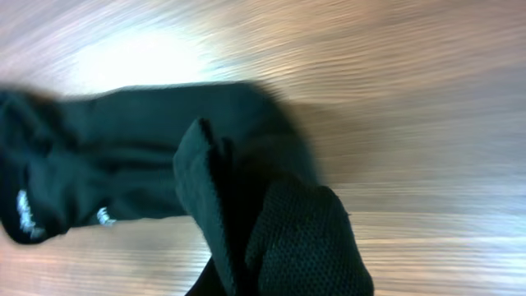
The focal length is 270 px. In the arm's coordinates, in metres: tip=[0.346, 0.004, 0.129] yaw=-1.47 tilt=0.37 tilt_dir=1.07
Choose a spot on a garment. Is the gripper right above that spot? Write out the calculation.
Garment: at (119, 156)
Spot straight below the gripper: (311, 153)
Gap right in the image ≈ -0.197 m
Gap up in the image ≈ -0.017 m
Image right, in the arm's axes = (cos(yaw), sin(yaw)) = (cos(-1.47), sin(-1.47)) = (0.101, -0.995)
Image up, in the arm's axes = (-sin(yaw), cos(yaw)) = (0.995, 0.101)
Move = gap right * image right + gap up * image up = -0.197 * (0.101, -0.995) + (-0.017) * (0.995, 0.101) = (-0.037, 0.194) m
Target = tip + move = (0.346, 0.004) + (-0.037, 0.194) = (0.309, 0.198) m
Length of the move = sqrt((-0.037)^2 + 0.194^2) = 0.197 m
Lined up (within 0.02 m)? 0.197 >= 0.02, so no
